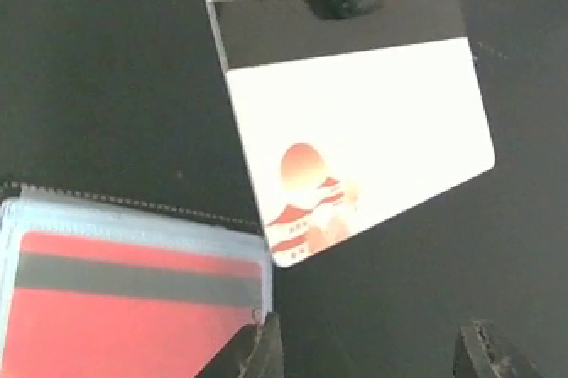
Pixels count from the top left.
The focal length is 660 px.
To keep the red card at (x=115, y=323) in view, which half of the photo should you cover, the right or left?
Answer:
Right.
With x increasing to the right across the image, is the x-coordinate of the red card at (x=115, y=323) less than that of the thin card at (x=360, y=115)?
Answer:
Yes.
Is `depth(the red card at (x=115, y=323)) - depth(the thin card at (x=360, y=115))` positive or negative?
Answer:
Positive.
